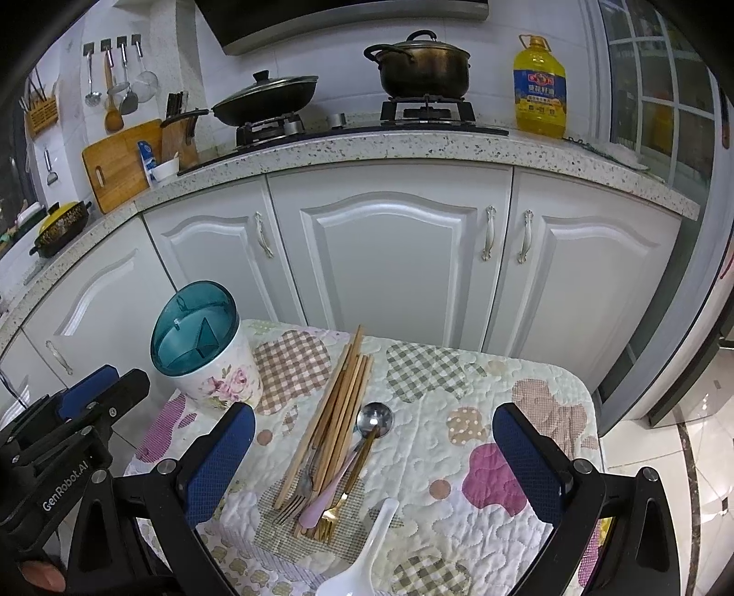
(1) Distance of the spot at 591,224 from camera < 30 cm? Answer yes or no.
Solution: No
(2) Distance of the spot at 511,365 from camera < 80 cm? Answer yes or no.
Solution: Yes
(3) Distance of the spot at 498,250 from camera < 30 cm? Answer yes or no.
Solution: No
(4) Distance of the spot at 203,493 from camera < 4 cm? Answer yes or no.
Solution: No
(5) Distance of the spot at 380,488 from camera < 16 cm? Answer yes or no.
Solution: No
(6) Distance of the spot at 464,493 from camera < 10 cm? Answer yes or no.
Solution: No
